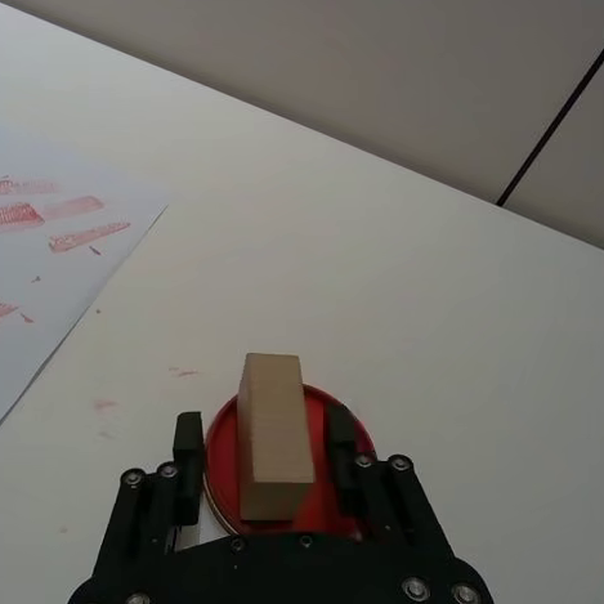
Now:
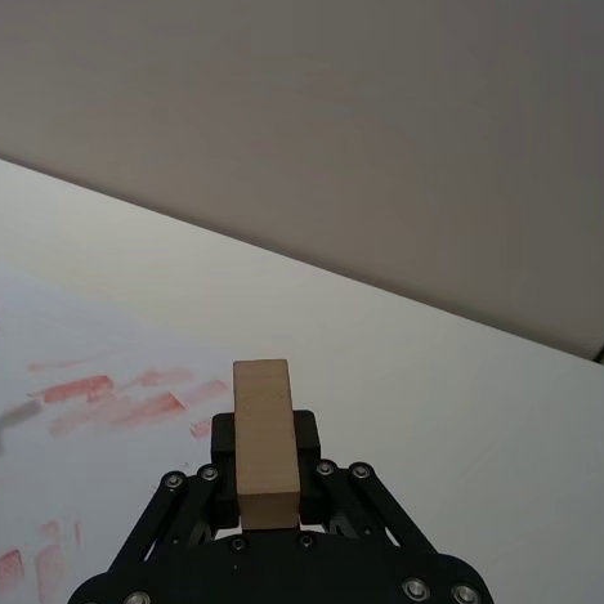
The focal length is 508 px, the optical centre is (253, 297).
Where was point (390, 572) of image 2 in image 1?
on the gripper
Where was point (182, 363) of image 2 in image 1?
[45, 174]
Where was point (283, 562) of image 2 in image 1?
on the gripper
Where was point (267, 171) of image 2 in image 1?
out of view
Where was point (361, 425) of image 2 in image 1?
[259, 256]
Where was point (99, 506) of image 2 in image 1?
out of view
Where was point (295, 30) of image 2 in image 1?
out of view
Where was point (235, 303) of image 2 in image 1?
[121, 121]
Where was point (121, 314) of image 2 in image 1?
out of view
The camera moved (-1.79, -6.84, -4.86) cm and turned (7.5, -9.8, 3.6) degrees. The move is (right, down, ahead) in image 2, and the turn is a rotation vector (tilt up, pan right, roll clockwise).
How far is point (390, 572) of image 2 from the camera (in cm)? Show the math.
Same point in image 1: it moves with the camera, so can't triangulate
Estimated depth ≈ 10.1 cm
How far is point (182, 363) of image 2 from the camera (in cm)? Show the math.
Same point in image 1: (45, 174)
Lens distortion: small
With the camera's turn undone = (45, 174) rotated by (-7.5, 9.8, -3.6) degrees = (139, 257)
Shift in y = 257 - 363 = -106 px
Pixels from centre = 257 - 297 = -40 px
Depth = (focal length · move down - pixels from centre · move ahead) / shift = (508 · (-6.84) - (-40) · (-4.86)) / (-106) = (-3474.72 - 194.4) / (-106) = -3669.12 / (-106) = 34.6 cm
